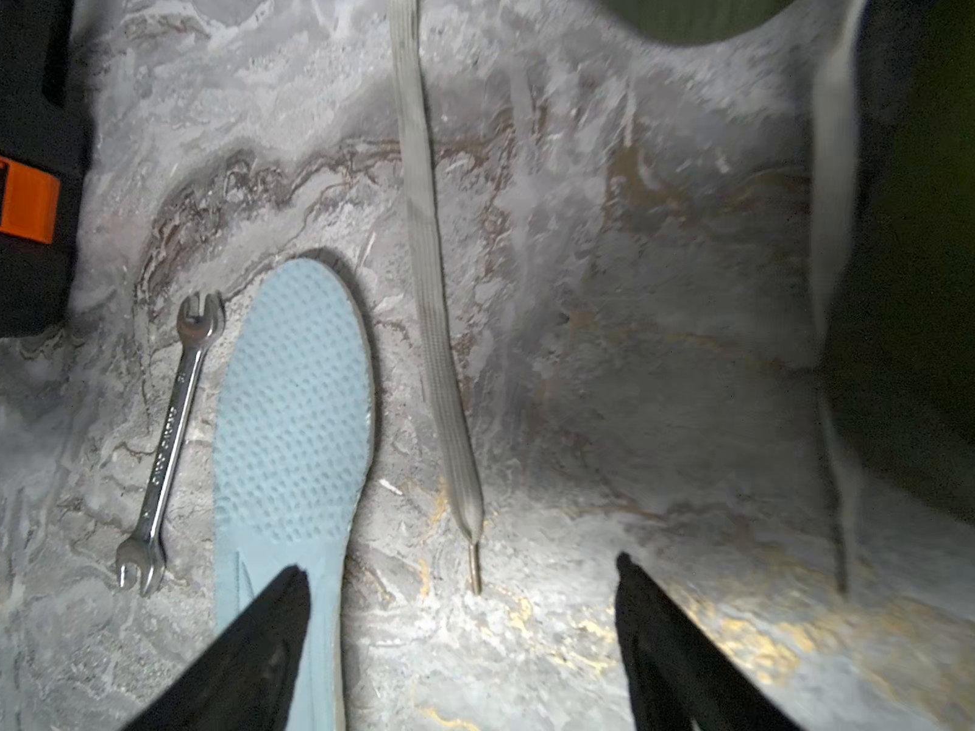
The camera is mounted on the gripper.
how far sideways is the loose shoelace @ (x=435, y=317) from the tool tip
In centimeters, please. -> 1.3 centimetres left
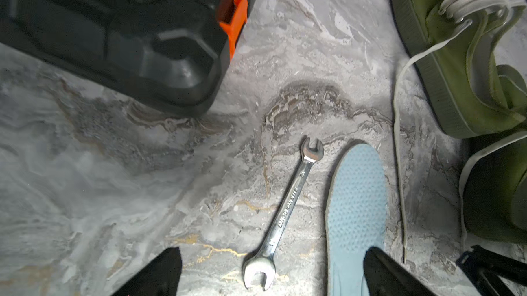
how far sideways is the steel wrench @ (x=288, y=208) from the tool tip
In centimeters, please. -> 1.5 centimetres right
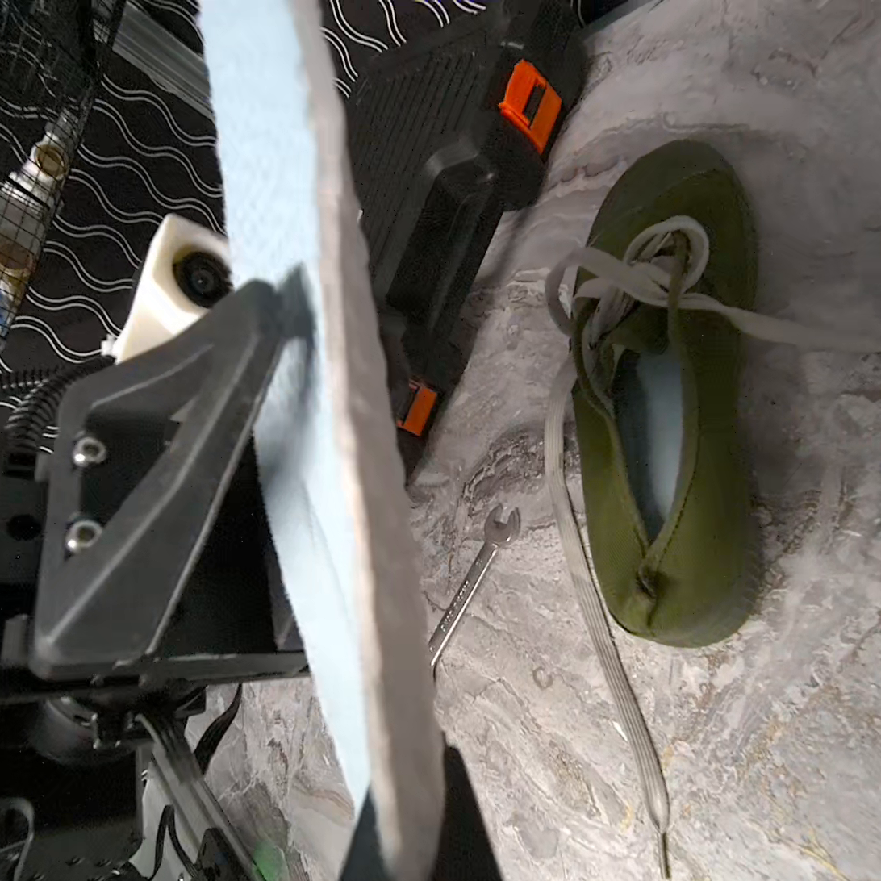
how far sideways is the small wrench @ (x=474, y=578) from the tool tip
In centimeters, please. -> 3.3 centimetres right
